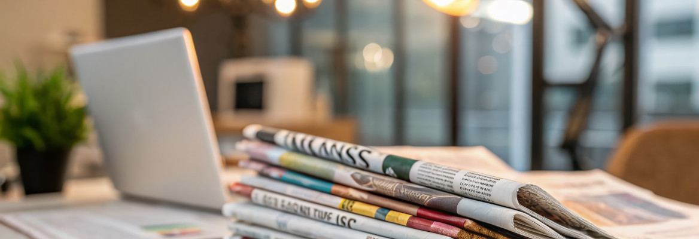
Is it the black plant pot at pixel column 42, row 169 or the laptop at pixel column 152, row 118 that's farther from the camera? black plant pot
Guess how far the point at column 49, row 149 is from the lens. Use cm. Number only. 111.3
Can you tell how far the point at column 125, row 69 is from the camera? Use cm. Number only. 97.6
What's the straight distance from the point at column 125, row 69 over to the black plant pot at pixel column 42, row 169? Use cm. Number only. 25.8
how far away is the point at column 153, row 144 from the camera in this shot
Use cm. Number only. 97.5
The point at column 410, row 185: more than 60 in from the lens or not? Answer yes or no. no
